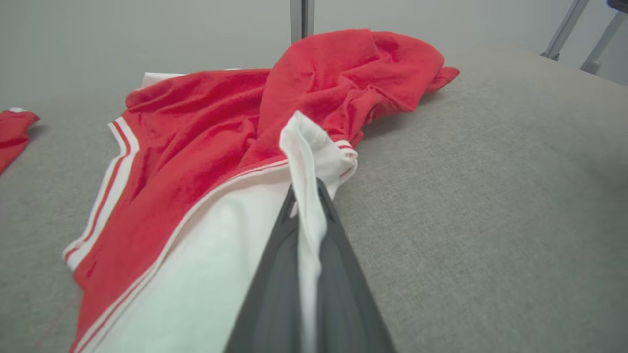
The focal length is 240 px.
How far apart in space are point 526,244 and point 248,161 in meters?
0.190

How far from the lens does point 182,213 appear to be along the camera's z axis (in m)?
0.139

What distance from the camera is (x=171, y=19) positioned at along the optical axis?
0.525 m

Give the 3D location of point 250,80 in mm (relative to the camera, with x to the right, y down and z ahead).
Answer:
(-63, -91, 238)

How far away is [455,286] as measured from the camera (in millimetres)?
134

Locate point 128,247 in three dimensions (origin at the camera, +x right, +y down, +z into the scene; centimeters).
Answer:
(-9.8, 4.0, 12.3)

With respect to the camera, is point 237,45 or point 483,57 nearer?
point 483,57

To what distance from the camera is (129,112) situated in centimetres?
22.9

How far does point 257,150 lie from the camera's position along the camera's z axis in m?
0.162

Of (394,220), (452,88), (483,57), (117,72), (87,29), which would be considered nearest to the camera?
(394,220)

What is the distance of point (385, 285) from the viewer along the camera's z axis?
134 millimetres

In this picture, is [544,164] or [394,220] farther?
[544,164]

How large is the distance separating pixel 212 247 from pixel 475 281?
5.79 inches

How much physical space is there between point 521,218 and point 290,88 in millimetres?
199

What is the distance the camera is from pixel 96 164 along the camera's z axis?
190mm

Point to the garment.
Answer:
[304,162]

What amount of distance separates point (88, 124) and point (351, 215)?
0.278m

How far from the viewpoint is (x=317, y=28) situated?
2.088ft
